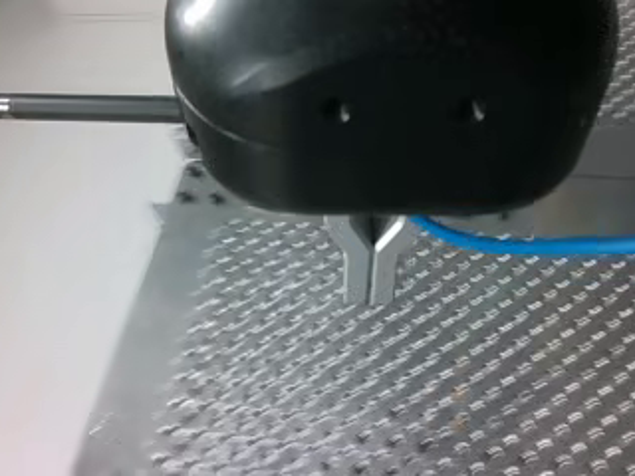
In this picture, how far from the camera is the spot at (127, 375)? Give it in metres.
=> 0.439 m.
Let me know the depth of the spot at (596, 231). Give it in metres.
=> 0.458 m.
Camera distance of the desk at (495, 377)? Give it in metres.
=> 0.400 m.
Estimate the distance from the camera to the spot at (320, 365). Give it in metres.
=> 0.423 m.
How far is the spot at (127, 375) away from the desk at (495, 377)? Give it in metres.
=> 0.260 m.
